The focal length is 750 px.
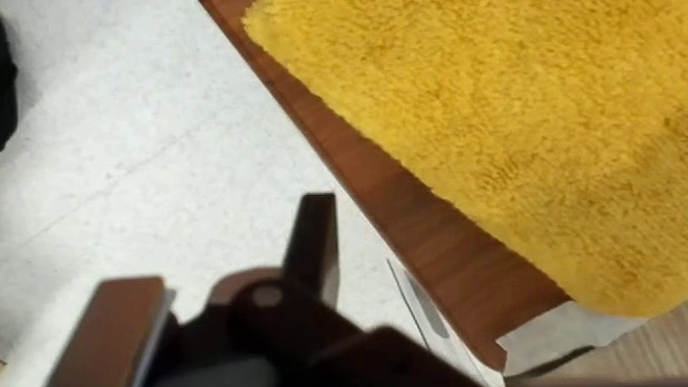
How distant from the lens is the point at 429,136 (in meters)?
0.26

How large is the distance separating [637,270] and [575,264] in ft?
0.07

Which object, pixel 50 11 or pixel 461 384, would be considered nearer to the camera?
pixel 461 384

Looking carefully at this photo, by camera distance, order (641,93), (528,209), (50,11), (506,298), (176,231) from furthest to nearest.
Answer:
(176,231)
(50,11)
(506,298)
(528,209)
(641,93)

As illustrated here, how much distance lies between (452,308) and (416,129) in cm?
9.0

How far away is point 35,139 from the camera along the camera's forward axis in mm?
1128

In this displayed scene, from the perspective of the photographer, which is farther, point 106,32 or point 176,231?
point 176,231

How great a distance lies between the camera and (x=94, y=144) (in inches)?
44.42

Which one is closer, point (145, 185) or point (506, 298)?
point (506, 298)

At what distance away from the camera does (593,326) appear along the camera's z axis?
30.4cm

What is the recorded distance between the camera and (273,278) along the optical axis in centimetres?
12.2

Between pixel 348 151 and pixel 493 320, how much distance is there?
0.10m

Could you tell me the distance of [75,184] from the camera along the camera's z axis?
116.0 cm

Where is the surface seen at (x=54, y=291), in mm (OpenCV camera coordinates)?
(-452, 152, 1248)

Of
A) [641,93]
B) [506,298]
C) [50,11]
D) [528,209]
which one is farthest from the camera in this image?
[50,11]

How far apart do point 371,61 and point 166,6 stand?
845mm

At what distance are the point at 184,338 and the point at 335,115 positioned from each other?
17.0cm

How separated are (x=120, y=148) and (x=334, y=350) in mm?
1087

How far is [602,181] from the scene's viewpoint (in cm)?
25.3

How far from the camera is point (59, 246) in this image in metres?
1.21

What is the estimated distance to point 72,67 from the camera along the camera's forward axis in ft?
3.53

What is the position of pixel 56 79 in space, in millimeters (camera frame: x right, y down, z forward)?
(-400, -162, 1083)

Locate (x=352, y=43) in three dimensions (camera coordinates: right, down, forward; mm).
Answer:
(3, -50, 246)
